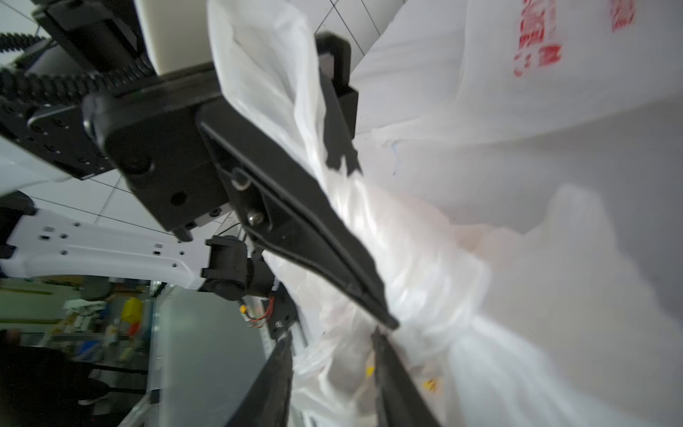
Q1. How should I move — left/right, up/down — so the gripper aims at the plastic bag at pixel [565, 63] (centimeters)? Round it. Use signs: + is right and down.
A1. (26, -11)

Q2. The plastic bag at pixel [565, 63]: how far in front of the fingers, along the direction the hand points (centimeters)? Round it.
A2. 25

